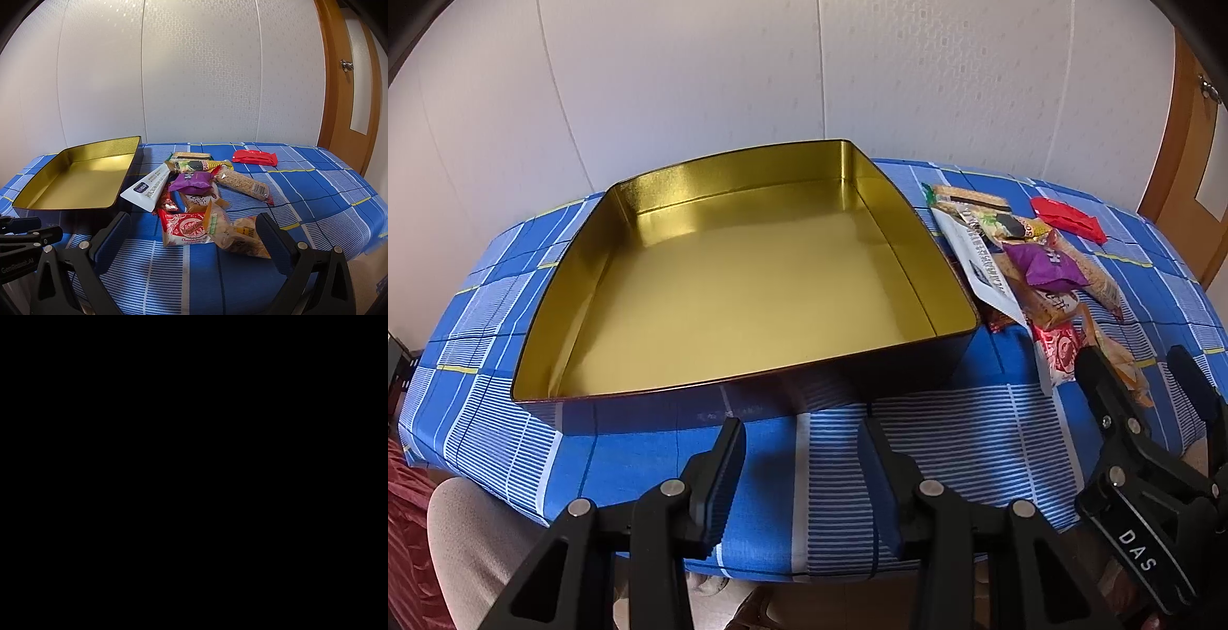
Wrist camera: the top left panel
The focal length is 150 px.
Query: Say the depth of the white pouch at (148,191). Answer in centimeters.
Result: About 19 centimeters.
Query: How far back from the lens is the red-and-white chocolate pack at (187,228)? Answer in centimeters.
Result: About 16 centimeters.
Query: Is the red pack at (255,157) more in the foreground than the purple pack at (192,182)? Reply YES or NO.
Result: NO.
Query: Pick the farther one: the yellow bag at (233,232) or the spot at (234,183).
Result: The spot at (234,183).
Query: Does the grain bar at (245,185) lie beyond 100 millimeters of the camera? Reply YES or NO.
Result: YES.
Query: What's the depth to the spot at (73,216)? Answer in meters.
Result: About 0.14 meters.
